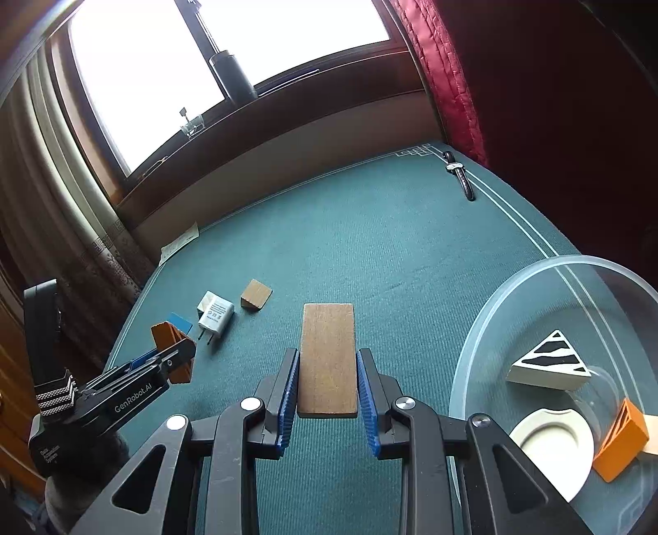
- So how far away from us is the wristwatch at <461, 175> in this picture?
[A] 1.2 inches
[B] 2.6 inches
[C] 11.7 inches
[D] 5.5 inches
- [C]
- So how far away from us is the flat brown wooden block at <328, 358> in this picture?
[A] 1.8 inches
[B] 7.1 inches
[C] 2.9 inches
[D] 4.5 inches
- [D]
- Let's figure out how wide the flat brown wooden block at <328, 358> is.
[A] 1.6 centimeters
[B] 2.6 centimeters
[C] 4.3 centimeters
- [B]
